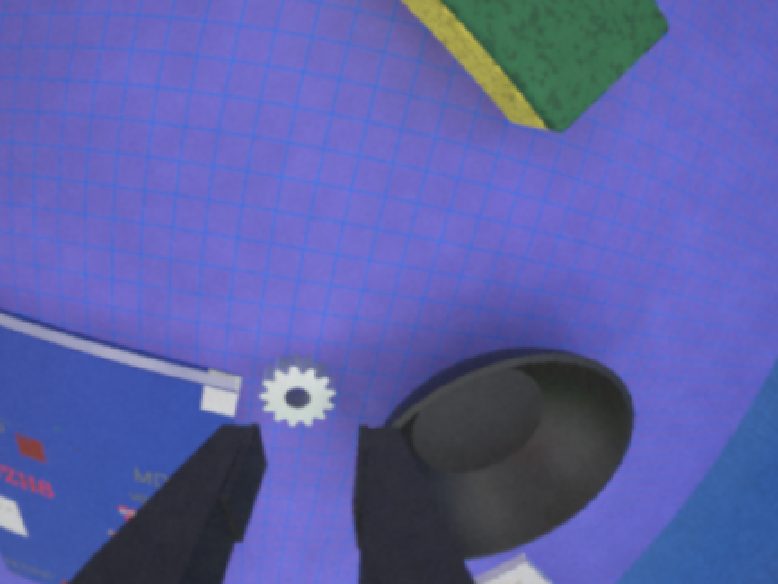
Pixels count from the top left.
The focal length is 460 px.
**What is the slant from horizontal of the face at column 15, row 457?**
About 0°.

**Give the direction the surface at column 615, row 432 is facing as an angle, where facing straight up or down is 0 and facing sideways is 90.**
About 69°.

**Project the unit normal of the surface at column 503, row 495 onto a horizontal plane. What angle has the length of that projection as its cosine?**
About 41°.

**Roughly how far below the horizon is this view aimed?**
About 64°.

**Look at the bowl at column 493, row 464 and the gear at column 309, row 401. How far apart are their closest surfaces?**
About 2 centimeters.

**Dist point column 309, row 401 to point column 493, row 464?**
About 10 centimeters.

